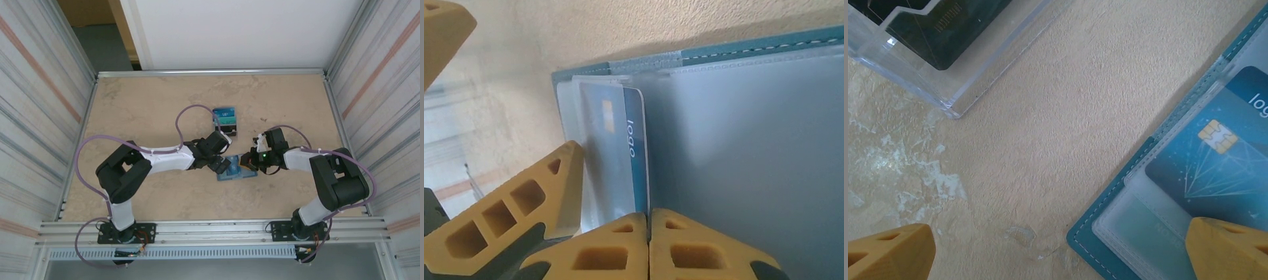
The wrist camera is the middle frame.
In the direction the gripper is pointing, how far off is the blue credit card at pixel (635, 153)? About 1.5 cm.
